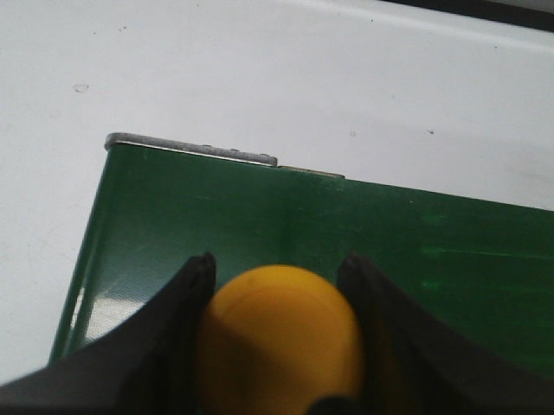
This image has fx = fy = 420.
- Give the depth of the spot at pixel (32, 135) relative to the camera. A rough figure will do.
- 26 cm.
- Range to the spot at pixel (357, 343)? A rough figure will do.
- Depth: 10 cm.
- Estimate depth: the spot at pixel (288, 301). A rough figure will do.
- Close to 10 cm.
